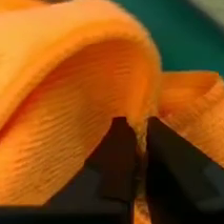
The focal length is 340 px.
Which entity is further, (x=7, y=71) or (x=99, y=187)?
(x=7, y=71)

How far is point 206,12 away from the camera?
0.139 meters

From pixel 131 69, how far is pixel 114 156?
0.037m

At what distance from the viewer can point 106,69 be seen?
10.7 cm

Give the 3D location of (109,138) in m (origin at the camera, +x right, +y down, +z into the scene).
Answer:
(-0.001, 0.007, 0.090)

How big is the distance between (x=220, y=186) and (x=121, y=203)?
1.9 centimetres

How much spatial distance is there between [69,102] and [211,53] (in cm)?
12.4

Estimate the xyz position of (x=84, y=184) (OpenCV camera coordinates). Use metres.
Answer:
(-0.005, 0.014, 0.067)

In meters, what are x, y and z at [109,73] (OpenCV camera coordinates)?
(-0.001, -0.012, 0.108)

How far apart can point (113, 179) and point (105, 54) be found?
4.7 centimetres

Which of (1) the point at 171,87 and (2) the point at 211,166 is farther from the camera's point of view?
(1) the point at 171,87

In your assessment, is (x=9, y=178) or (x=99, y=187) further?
(x=9, y=178)

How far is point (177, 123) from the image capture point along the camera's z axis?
0.364 feet

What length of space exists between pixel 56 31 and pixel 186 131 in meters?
0.051

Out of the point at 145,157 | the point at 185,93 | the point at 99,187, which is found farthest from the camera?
the point at 185,93

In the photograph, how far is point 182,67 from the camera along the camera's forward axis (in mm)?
205

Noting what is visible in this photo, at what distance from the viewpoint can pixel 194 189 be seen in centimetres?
6.5

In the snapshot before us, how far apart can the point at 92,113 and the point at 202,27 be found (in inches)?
4.65

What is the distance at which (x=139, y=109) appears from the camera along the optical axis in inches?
4.27

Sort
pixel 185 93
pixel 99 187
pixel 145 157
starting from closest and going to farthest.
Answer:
pixel 99 187
pixel 145 157
pixel 185 93

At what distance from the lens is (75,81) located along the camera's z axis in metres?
0.105

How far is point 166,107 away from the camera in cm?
11.5

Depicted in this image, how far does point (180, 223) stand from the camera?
6.8cm
